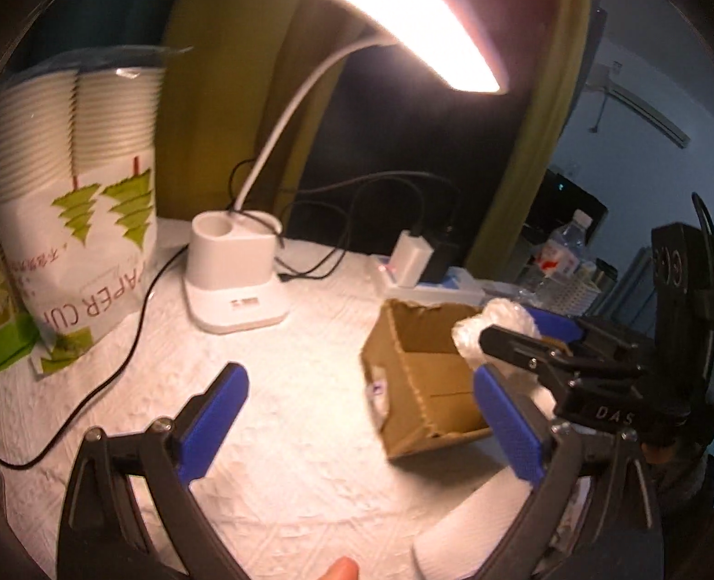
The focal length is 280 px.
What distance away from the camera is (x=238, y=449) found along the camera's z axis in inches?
6.29

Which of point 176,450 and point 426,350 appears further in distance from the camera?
point 426,350

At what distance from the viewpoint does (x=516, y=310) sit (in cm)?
17.3

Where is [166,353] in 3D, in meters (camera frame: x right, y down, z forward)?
(-0.158, 0.052, 0.189)

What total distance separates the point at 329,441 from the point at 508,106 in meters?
1.08

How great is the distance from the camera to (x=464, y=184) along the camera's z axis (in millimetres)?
897

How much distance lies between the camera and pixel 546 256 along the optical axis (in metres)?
0.38

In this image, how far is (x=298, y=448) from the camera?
178 mm

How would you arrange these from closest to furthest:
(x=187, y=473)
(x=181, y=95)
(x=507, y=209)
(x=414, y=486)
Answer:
(x=187, y=473) < (x=414, y=486) < (x=181, y=95) < (x=507, y=209)

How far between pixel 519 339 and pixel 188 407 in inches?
6.41

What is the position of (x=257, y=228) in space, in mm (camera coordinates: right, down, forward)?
(-96, -59, 253)

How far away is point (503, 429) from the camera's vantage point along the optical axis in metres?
0.08

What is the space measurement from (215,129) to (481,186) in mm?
918

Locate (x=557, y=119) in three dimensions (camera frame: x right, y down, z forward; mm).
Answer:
(748, -636, 701)

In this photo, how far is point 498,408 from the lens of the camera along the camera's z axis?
0.09 metres

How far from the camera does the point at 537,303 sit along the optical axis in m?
0.41

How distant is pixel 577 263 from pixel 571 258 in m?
0.02

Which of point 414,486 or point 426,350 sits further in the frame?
point 426,350

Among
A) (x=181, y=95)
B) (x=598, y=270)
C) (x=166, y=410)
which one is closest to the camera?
(x=166, y=410)

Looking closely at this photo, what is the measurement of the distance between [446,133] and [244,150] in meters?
0.65

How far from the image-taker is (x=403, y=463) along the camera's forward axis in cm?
19.4

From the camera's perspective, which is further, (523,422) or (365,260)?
(365,260)

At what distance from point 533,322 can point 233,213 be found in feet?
0.91
